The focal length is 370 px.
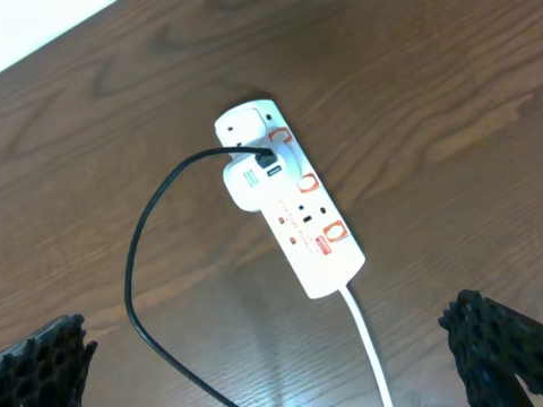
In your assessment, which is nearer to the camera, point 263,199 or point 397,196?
point 263,199

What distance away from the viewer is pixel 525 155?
0.37 meters

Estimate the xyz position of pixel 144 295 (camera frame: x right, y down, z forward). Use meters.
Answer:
(-0.138, 0.100, 0.391)

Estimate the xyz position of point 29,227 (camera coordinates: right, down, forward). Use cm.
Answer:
(-28.4, 2.9, 41.4)

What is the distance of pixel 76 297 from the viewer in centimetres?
39.9

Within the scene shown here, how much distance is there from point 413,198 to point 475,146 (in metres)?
0.08

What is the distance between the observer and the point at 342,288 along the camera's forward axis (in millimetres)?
363

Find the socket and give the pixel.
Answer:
(307, 221)

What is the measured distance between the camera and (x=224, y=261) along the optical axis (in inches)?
15.23

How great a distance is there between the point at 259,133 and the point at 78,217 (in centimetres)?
23.0

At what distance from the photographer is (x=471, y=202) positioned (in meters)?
0.37

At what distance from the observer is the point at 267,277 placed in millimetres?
381

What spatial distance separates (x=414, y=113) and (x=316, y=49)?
0.13 metres

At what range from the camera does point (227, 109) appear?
0.41 metres

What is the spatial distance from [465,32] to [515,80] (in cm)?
7.2

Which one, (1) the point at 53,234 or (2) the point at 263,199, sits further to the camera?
(1) the point at 53,234

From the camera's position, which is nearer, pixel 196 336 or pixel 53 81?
pixel 196 336

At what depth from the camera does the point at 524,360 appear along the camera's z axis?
6.9cm
